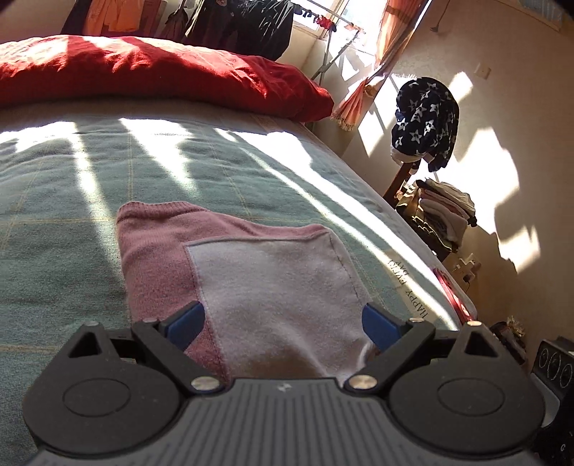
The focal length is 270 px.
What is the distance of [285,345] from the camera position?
0.192m

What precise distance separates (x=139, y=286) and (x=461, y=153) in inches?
63.97

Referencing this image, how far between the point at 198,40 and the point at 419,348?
1584mm

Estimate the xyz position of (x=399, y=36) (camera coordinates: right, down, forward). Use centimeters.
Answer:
(80.5, -143.8, 132.1)

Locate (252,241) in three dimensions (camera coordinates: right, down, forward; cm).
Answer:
(-3.1, 0.0, 26.6)

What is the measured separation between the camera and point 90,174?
0.297 metres

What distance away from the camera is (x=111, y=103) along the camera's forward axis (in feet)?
1.564

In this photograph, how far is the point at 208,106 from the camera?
658mm

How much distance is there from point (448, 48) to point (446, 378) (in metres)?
1.924

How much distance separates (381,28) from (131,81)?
177.5cm

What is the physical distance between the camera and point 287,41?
1358 mm

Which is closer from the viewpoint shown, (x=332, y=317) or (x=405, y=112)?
(x=332, y=317)

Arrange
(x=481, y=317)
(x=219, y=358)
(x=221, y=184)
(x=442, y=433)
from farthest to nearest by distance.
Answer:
1. (x=481, y=317)
2. (x=221, y=184)
3. (x=219, y=358)
4. (x=442, y=433)

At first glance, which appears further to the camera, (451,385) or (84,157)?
(84,157)

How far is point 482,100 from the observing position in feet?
3.404

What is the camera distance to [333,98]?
82.23 inches

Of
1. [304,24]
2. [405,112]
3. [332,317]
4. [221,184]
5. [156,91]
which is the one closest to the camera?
[332,317]

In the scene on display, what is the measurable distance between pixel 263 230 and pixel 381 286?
20.1 cm

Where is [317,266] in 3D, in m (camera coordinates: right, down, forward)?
(0.036, 0.027, 0.283)

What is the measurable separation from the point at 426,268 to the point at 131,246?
1.688ft

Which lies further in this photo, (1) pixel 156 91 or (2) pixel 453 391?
(1) pixel 156 91

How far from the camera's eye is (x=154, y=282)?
0.604 ft

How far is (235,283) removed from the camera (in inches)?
8.25
